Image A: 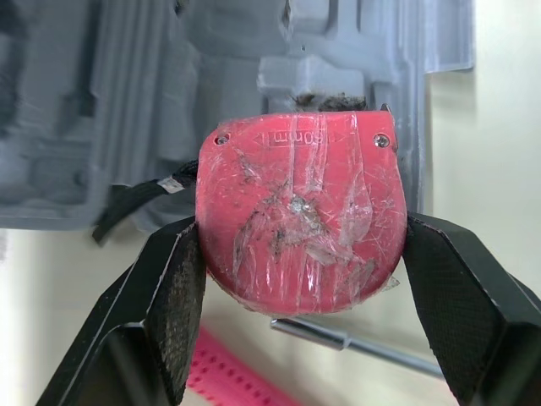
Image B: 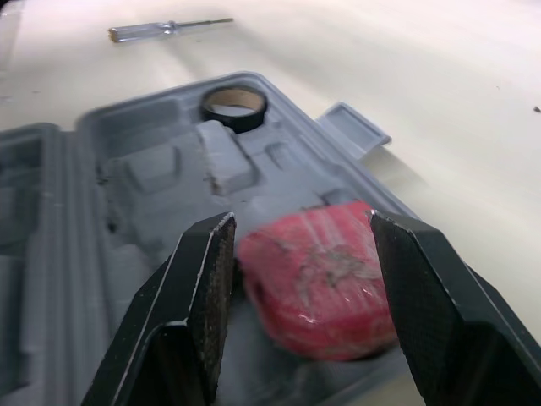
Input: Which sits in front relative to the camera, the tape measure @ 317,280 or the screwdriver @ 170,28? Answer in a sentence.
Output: The tape measure is closer.
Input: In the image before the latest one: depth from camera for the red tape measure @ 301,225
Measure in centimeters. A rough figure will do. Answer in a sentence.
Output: That's 9 centimetres.
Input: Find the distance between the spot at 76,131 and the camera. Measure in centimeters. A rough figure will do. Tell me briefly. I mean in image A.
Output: About 14 centimetres.
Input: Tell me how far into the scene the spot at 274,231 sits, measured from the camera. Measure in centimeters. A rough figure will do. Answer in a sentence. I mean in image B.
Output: It's roughly 12 centimetres from the lens.
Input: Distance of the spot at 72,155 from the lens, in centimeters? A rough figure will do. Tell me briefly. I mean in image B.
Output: Around 17 centimetres.
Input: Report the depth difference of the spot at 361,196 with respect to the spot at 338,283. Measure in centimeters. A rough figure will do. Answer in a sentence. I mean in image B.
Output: It's 4 centimetres deeper.
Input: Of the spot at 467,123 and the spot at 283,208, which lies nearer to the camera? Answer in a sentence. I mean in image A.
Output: The closer one is the spot at 283,208.
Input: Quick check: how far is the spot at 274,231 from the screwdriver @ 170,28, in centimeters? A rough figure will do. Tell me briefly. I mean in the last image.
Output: About 31 centimetres apart.
